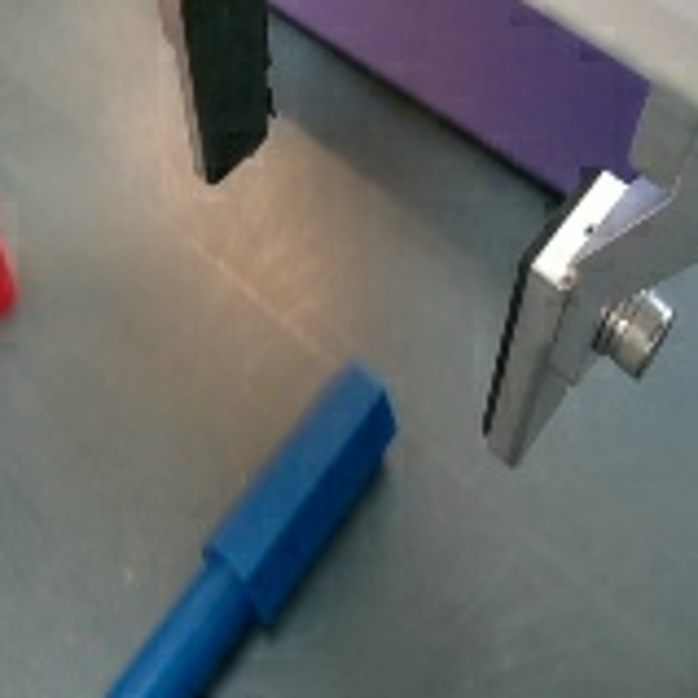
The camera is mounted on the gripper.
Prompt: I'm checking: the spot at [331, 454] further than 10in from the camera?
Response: no

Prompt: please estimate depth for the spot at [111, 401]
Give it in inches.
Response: The camera is 7.9in from the spot at [111, 401].

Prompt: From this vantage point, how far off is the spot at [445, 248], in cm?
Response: The camera is 23.8cm from the spot at [445, 248].

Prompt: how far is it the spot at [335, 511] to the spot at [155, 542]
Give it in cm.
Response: 5.0cm

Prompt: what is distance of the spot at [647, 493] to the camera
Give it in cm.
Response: Depth: 19.6cm.

